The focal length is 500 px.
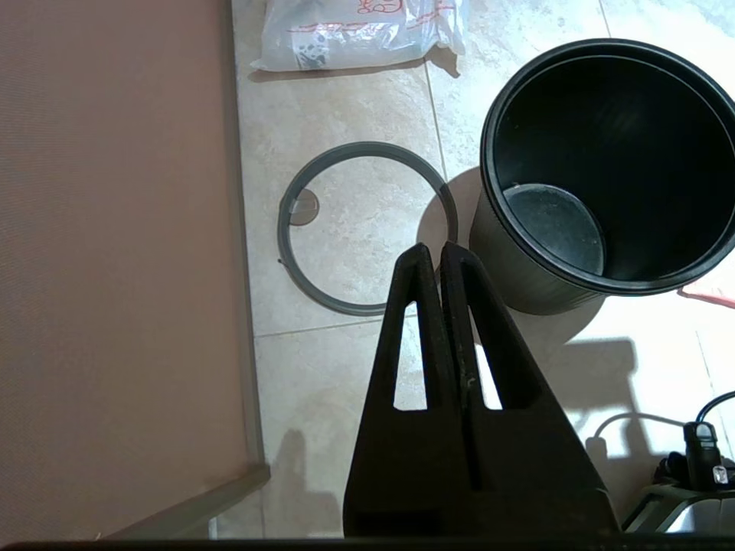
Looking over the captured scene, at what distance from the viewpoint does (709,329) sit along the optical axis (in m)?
0.67

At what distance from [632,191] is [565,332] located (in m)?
0.21

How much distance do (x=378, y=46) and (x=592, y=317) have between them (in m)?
0.53

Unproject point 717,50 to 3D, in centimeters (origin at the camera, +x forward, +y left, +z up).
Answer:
(78.2, -57.5, 36.9)

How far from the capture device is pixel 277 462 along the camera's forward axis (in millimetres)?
653

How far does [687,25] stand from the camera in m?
0.80

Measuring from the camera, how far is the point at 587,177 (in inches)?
26.92

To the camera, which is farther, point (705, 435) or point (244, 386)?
point (244, 386)

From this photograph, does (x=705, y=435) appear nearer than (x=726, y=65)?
Yes

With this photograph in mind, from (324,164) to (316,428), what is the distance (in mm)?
392

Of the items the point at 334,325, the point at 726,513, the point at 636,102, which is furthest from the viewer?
the point at 334,325

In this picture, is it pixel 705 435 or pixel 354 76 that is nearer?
pixel 705 435

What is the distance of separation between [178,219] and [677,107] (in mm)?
534

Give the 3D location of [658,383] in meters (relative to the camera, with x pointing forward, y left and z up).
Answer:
(0.663, -0.404, -0.151)

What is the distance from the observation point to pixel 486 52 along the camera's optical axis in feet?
2.66

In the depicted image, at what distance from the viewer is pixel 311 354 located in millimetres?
680

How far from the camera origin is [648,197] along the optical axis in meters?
0.59

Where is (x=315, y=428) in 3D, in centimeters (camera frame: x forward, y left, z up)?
(66.0, 6.7, -20.4)

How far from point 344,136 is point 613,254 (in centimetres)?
44.3

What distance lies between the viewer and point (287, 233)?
0.74m

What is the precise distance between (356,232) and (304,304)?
133mm

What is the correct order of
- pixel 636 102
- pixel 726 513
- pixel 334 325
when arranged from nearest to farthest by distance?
1. pixel 726 513
2. pixel 636 102
3. pixel 334 325

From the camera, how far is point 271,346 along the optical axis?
0.68 metres
